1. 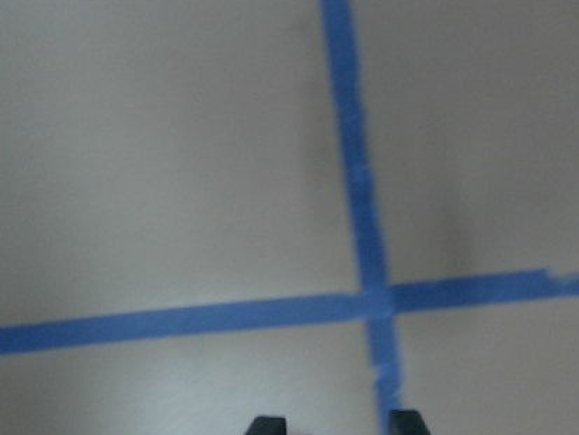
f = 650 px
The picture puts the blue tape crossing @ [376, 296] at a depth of 208 millimetres.
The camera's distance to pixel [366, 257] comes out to 208 millimetres.
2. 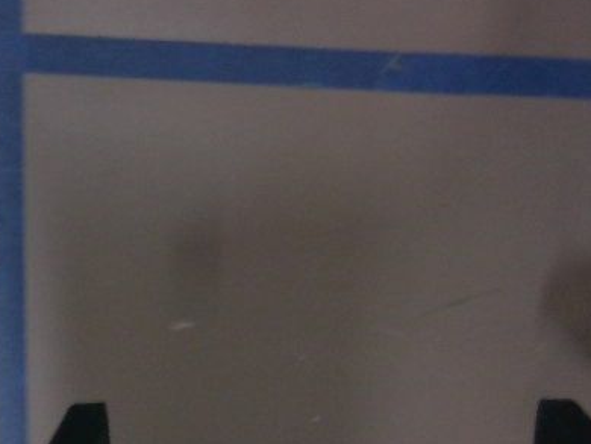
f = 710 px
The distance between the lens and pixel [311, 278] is 198 millimetres.
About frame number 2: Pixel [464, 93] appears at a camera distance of 185 millimetres.
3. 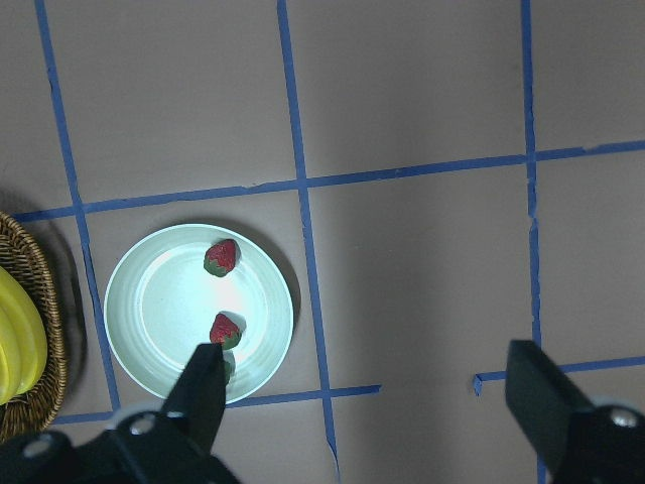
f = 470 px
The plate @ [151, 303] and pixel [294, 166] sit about 212 millimetres from each other.
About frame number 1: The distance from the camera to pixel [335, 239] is 208 millimetres.
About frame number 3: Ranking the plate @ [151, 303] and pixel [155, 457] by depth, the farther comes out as the plate @ [151, 303].
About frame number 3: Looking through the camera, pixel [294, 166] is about 486 millimetres away.
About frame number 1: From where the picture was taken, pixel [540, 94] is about 197 millimetres away.
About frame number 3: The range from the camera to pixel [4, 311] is 449 millimetres.
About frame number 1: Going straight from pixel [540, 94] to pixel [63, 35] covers 151 millimetres.
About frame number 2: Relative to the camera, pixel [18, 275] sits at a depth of 196 millimetres.
